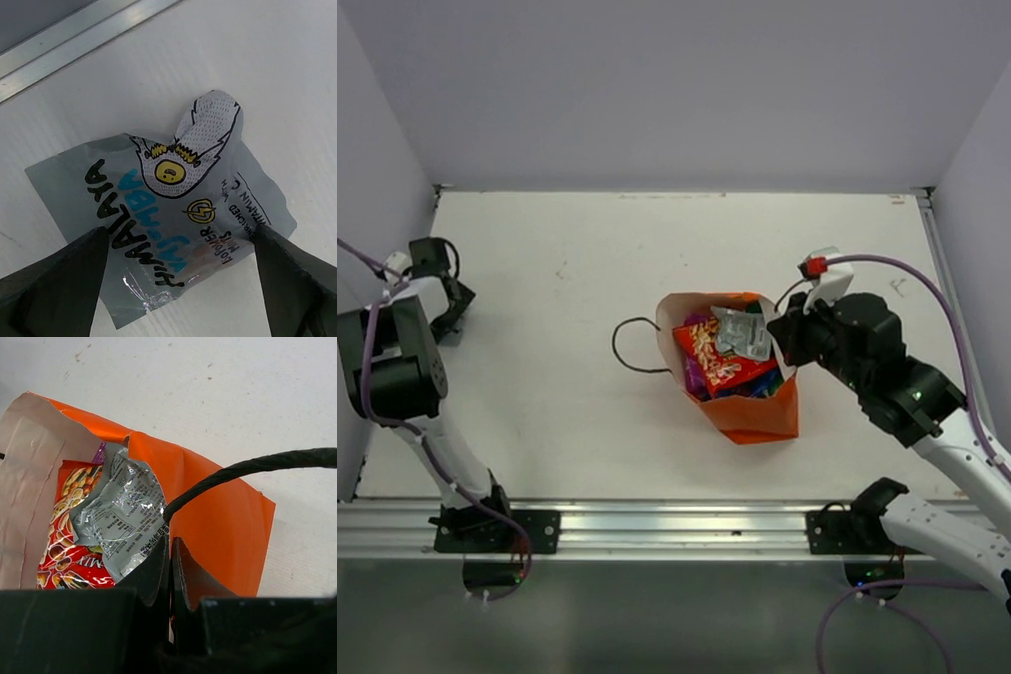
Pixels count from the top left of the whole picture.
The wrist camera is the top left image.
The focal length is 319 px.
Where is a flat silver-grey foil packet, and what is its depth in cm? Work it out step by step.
Pixel: (166, 205)
Edges: (130, 134), (205, 278)
Apparent size = sqrt((205 - 130)**2 + (278 - 134)**2) = 162 px
Physical size ~ 7.5 cm
Depth = focal length * physical size / apparent size = 319 * 7.5 / 162 = 14.8 cm
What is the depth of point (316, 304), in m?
0.08
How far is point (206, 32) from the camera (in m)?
0.14
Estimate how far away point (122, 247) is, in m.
0.14
